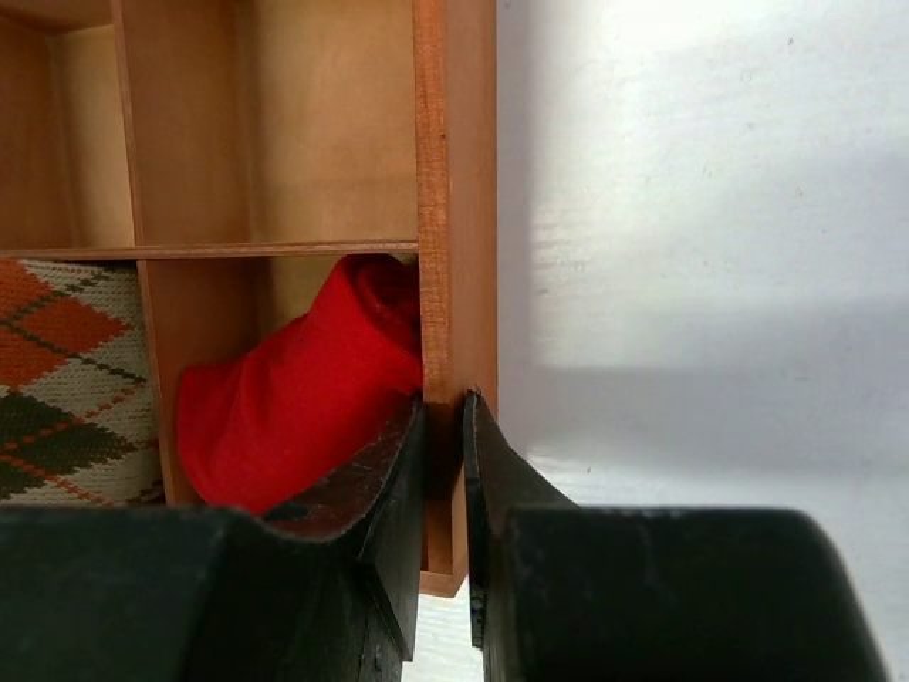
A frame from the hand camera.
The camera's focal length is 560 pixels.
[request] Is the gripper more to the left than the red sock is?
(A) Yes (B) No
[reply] B
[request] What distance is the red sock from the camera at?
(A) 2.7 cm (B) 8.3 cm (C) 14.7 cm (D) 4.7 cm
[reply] C
